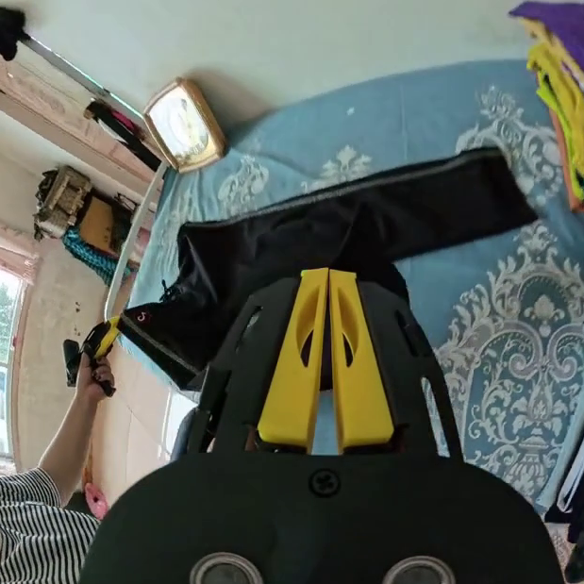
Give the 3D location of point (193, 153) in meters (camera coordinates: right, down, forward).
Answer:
(-0.395, -0.528, 0.921)

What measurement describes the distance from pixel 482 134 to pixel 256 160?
23.26 inches

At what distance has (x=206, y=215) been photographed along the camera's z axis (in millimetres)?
790

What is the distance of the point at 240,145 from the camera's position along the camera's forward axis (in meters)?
0.808

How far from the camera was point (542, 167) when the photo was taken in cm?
28.0

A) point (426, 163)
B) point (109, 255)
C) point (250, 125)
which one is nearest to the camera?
point (426, 163)

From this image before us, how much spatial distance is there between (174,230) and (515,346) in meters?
1.005

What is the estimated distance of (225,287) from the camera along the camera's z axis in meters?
0.623

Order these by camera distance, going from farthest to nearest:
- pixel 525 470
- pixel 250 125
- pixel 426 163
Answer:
1. pixel 250 125
2. pixel 426 163
3. pixel 525 470

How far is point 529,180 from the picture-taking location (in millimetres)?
293

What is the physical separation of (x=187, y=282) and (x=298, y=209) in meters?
0.362

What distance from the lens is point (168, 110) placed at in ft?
2.630

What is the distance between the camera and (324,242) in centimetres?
49.6

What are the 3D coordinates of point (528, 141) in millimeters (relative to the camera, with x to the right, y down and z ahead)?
(410, -266, 299)

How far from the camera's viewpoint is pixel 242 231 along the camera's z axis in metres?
0.649

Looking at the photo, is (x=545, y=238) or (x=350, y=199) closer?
(x=545, y=238)

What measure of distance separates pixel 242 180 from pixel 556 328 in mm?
790

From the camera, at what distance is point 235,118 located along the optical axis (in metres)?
0.837

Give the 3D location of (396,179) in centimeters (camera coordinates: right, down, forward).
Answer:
(19.2, -21.0, 44.2)

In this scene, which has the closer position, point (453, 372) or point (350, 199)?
point (453, 372)

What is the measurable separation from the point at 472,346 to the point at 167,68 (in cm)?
114.2

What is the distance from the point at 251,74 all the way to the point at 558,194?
0.841 metres

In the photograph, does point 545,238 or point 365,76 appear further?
point 365,76
